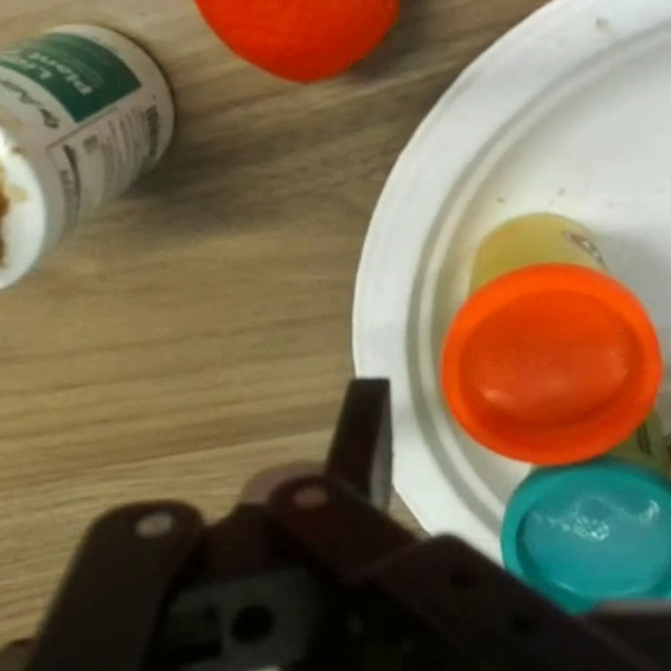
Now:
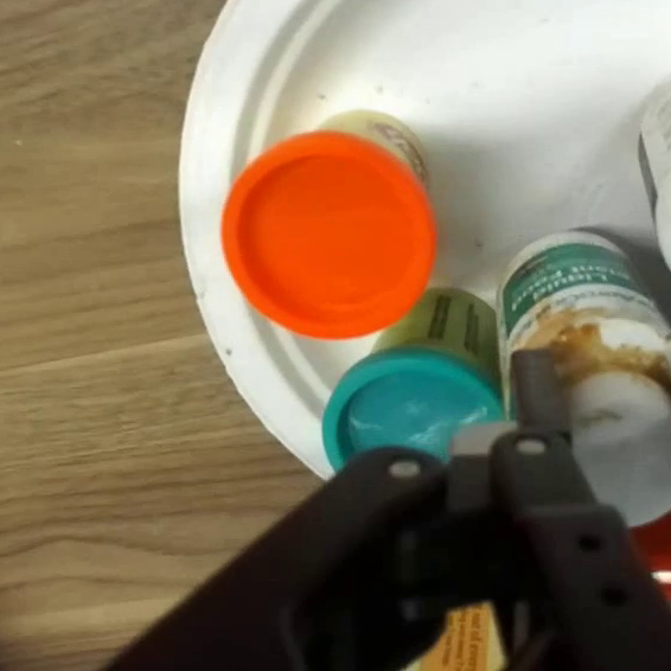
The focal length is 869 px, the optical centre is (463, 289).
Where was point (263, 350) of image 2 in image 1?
[427, 454]
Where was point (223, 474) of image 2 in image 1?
hidden
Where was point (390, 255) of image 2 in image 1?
[614, 387]
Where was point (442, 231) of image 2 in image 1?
hidden
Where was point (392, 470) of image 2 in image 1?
on the gripper
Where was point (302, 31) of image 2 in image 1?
[501, 144]
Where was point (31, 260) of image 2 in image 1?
[173, 355]
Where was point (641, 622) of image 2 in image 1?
on the gripper
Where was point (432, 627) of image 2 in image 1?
on the gripper
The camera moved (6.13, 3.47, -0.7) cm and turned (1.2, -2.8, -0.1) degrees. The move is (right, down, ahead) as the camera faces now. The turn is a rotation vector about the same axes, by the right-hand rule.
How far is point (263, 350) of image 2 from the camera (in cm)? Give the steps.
In image 1: (427, 454)
Lens distortion: small
With the camera's turn undone = (427, 454) rotated by (-1.2, 2.8, 0.1) degrees = (469, 473)
Parallax in x = 469 - 263 = 206 px
Pixels from centre = 469 - 463 = 6 px
Depth = (focal length · move right - pixels from centre · move ahead) / parallax = (869 · 6.13 - 6 · (-0.7)) / 206 = (5326.97 - (-4.2)) / 206 = 5331.17 / 206 = 25.9 cm
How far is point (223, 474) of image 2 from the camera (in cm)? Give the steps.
In image 1: hidden, so can't triangulate
Depth by eye ≈ 30.6 cm
